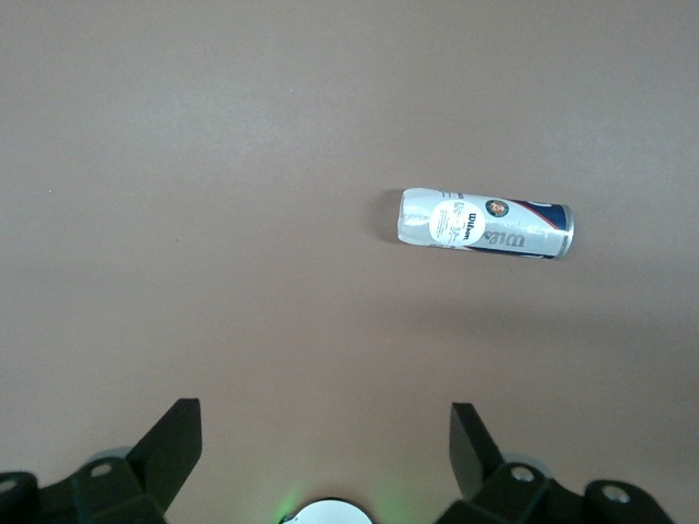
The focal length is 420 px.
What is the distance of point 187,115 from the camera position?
1.936 feet

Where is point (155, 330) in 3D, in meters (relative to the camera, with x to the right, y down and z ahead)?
(-0.307, 0.099, 0.656)

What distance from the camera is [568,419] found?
65.8cm

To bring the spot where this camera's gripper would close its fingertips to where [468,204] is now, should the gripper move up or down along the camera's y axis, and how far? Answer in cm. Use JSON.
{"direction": "up", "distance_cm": 14.0}

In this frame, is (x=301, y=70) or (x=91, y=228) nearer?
(x=301, y=70)

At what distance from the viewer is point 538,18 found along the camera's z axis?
0.55 m

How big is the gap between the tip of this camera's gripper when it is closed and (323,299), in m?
0.47

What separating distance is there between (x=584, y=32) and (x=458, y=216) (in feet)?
0.98

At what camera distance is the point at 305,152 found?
23.38 inches

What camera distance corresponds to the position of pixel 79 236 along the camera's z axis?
0.63 meters

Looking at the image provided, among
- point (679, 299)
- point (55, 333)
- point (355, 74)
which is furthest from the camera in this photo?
point (55, 333)

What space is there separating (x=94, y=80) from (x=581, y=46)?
0.66m

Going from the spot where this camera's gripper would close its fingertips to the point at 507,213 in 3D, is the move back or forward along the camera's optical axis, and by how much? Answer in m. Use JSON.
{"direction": "forward", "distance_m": 0.367}

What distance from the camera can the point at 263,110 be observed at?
585 mm

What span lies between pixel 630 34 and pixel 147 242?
72.5 centimetres

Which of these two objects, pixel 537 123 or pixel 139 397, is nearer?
pixel 537 123

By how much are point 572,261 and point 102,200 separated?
69.4 cm

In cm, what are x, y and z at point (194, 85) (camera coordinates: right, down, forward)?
(-21.9, -25.1, 58.2)

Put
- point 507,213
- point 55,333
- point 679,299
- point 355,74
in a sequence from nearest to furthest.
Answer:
point 507,213
point 355,74
point 679,299
point 55,333

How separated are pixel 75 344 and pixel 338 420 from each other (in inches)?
17.08

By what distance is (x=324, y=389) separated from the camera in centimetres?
66.4

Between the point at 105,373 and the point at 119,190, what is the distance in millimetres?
296

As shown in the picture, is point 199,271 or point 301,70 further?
point 199,271

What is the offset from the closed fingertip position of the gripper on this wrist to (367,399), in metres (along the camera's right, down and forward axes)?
(0.033, 0.146, 0.500)

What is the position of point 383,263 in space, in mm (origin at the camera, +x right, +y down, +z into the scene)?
(45, -5, 621)

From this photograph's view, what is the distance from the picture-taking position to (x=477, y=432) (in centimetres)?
12.8

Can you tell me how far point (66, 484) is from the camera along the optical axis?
0.346 ft
